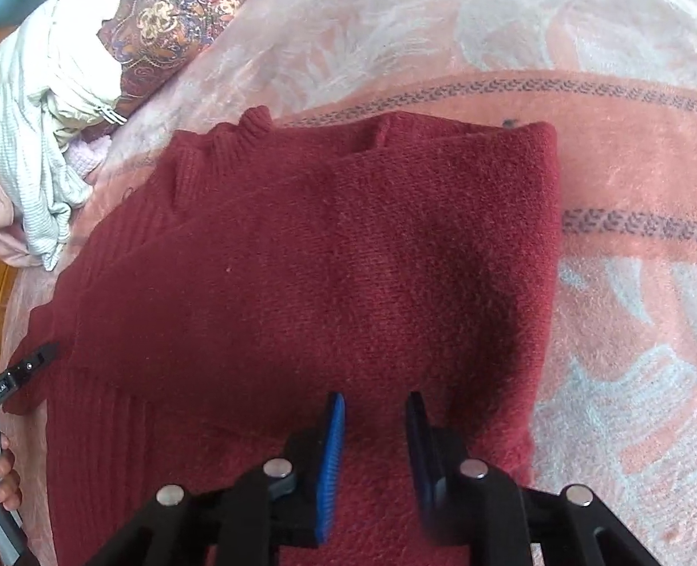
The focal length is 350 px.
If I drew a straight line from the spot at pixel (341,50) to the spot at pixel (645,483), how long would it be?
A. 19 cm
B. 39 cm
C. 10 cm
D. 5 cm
B
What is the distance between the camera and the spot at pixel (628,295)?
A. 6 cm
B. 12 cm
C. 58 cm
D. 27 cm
B
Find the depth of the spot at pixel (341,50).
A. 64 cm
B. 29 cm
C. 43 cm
B
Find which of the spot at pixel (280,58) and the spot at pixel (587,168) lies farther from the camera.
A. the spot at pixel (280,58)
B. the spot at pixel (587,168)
A
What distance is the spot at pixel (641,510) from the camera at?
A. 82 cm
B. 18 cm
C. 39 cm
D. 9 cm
D
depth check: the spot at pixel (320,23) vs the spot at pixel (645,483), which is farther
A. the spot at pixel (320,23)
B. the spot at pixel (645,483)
A
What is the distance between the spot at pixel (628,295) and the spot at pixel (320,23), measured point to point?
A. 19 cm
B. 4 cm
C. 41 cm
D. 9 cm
C
